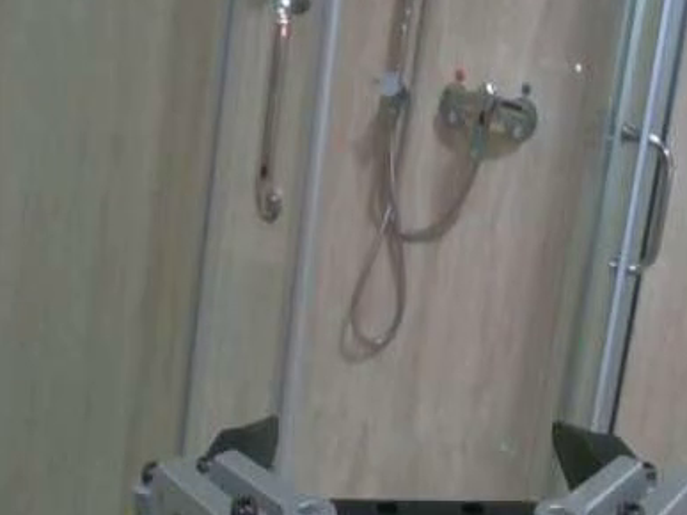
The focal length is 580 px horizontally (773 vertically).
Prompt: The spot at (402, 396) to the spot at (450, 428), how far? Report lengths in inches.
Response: 4.3 inches

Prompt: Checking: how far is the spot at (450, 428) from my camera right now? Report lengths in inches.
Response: 46.5 inches

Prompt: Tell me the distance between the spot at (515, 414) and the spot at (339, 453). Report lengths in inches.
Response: 14.2 inches

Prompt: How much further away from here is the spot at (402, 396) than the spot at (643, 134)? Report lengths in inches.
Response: 17.9 inches

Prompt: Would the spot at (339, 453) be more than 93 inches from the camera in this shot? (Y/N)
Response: N

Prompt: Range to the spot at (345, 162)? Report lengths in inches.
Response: 44.9 inches

